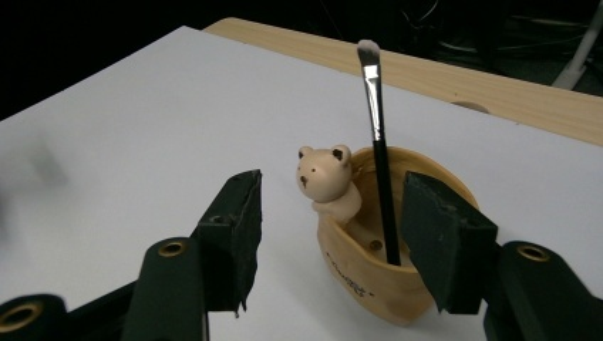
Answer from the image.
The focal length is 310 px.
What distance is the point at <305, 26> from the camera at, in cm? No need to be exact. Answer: 145
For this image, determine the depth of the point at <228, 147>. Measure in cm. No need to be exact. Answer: 33
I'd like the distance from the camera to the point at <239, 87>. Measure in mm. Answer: 410
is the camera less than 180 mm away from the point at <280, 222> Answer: no
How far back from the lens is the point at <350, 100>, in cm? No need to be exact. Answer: 34
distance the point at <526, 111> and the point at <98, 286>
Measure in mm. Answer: 425
